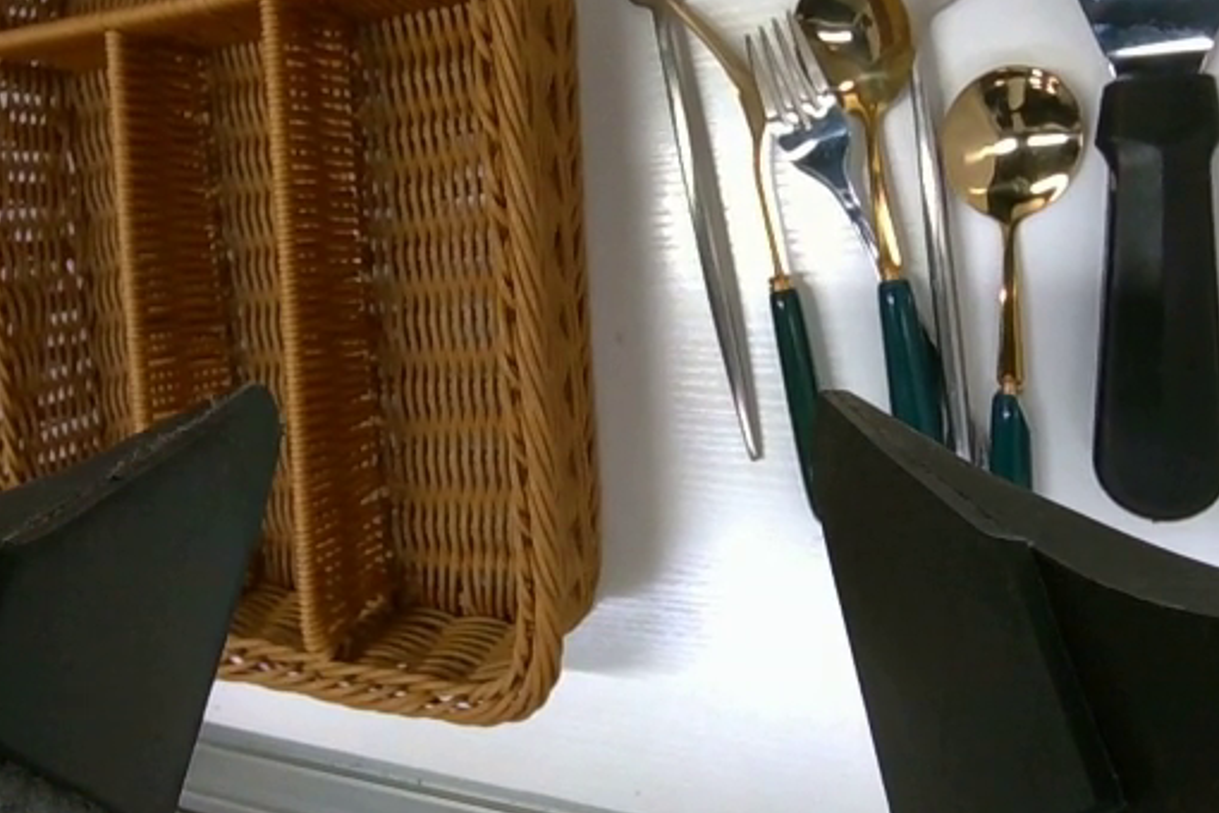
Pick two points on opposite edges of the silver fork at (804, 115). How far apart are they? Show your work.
True size ≈ 8.3 cm
Opposite edges: (759, 32), (876, 246)
Size in the image = √((876 - 759)² + (246 - 32)²) = 244 px
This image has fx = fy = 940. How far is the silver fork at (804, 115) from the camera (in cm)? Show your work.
Depth = focal length × true size / size in the image = 940 × 8.3 / 244 = 32.0 cm
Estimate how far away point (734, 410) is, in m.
0.343
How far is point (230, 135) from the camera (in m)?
0.423
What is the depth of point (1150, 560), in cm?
8.2
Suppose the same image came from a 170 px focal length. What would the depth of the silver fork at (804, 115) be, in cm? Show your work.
Depth = focal length × true size / size in the image = 170 × 8.3 / 244 = 5.8 cm
